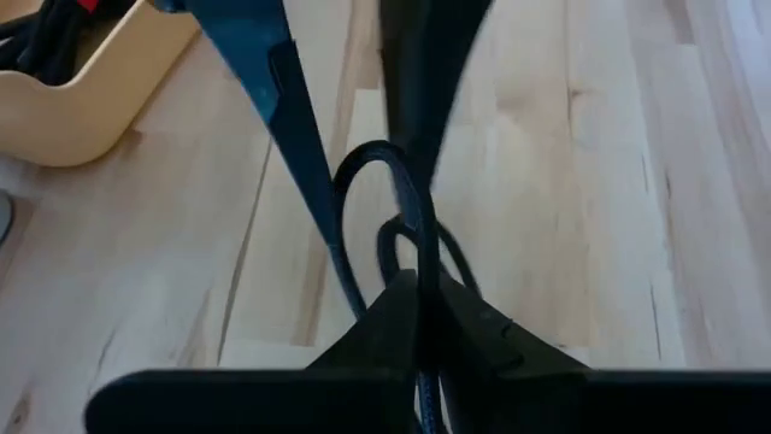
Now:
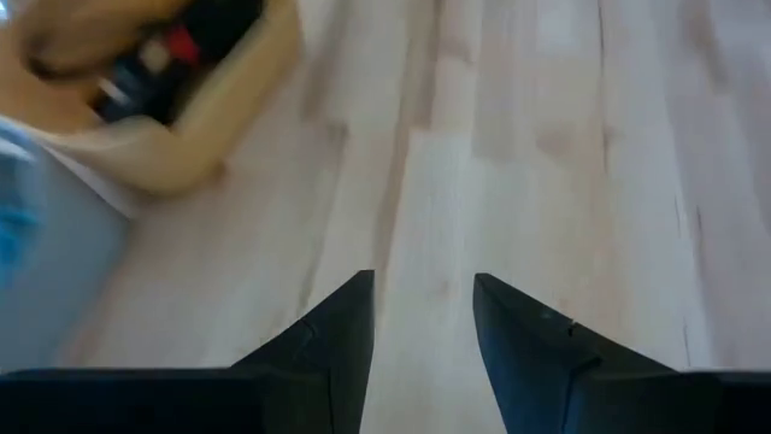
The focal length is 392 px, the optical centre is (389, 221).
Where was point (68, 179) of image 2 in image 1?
out of view
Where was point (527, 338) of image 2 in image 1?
on the gripper
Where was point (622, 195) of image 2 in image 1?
[588, 157]
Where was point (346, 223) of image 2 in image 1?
[283, 195]
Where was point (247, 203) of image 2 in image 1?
[165, 175]
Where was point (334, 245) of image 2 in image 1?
[269, 220]
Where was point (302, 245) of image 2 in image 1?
[232, 222]
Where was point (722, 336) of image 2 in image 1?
[692, 304]
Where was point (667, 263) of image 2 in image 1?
[636, 228]
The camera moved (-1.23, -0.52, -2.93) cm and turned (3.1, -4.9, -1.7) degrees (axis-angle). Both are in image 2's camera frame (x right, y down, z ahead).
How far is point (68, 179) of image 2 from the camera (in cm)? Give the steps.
Match in image 1: out of view, so can't triangulate
Depth by eye ≈ 20.4 cm
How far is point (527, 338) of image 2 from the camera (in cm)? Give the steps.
Match in image 1: it moves with the camera, so can't triangulate
Depth by eye ≈ 7.2 cm
